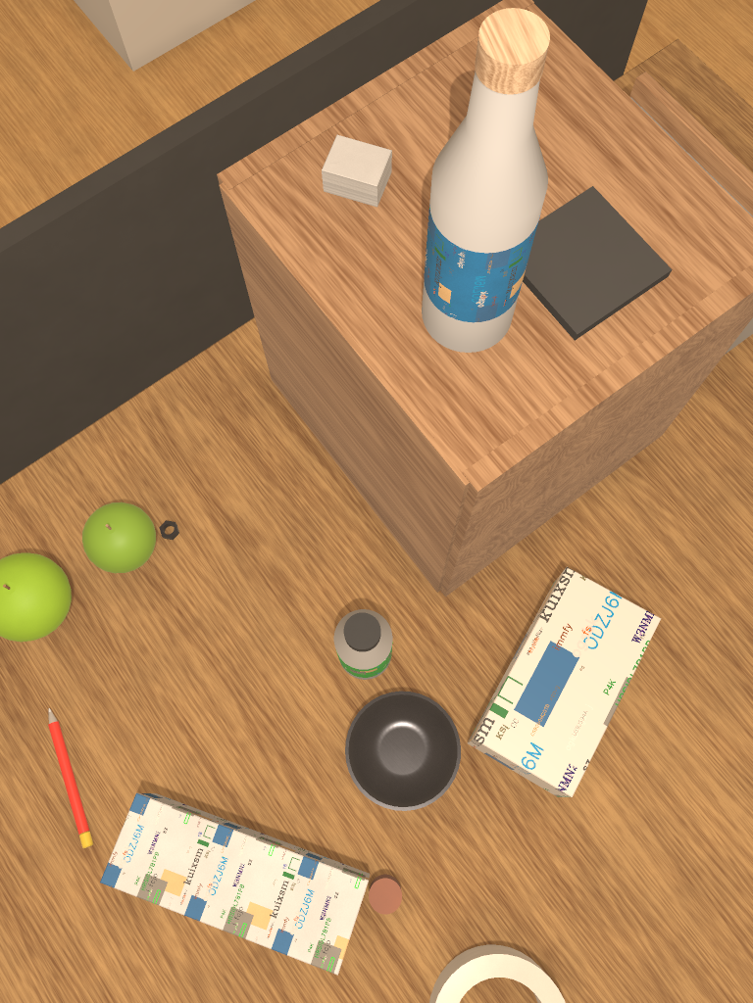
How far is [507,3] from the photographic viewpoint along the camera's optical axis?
68.5 cm

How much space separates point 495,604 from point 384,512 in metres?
0.14

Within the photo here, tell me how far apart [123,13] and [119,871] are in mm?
1610

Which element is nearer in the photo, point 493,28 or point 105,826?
point 493,28

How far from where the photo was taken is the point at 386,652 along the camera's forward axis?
0.77 m

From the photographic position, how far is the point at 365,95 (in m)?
0.66

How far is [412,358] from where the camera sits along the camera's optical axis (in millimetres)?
597

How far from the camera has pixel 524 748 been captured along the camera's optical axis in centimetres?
76.2

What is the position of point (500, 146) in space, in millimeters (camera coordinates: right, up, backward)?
(58, 166, -429)

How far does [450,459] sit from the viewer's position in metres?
0.57

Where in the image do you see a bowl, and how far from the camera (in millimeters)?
[403, 750], 822 millimeters

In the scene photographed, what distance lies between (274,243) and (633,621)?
1.436ft

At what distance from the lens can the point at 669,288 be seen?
611 millimetres

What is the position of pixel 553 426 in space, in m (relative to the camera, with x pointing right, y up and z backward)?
(0.112, 0.047, -0.581)

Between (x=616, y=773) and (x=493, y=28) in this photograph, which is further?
(x=616, y=773)

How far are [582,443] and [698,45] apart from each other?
1.59 meters

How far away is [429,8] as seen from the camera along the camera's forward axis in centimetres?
84.8

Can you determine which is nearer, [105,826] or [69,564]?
[105,826]

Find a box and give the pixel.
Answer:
[565,683]
